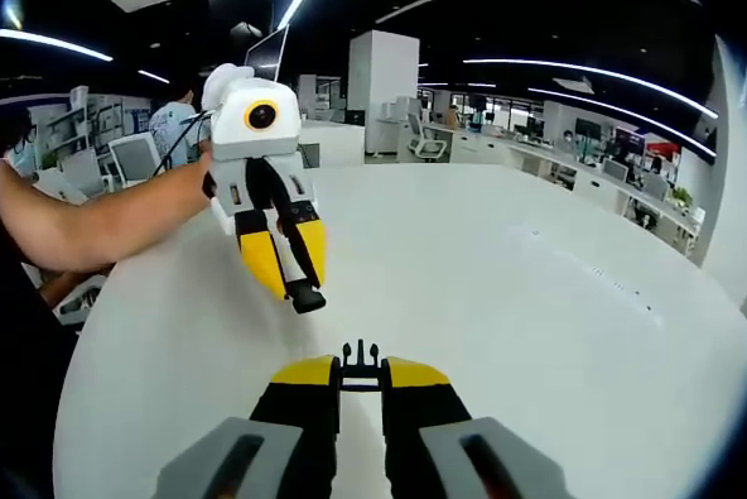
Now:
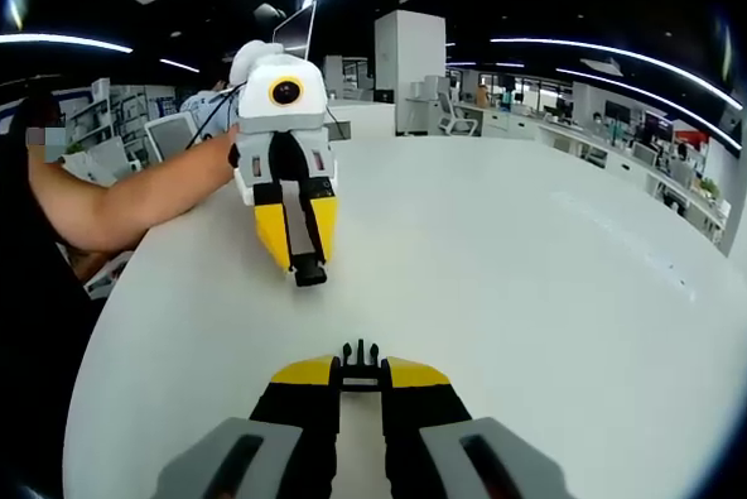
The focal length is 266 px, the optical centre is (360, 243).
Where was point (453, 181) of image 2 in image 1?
[413, 215]
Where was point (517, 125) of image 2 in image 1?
[487, 146]
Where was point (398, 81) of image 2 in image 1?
[369, 102]
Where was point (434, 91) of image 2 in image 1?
[405, 112]
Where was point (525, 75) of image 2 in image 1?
[496, 95]
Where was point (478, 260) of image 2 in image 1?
[430, 306]
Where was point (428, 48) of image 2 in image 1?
[401, 68]
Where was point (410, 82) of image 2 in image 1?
[382, 103]
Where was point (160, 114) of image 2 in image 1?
[134, 127]
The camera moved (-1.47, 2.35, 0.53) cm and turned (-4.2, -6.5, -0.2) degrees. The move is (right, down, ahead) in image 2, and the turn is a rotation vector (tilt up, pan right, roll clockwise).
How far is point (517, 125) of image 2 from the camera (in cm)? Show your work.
Same point in image 1: (487, 146)
Lens distortion: too large to triangulate
Depth ≈ 214.7 cm
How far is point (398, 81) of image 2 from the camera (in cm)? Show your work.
Same point in image 1: (369, 102)
Lens distortion: too large to triangulate
Depth ≈ 400.3 cm
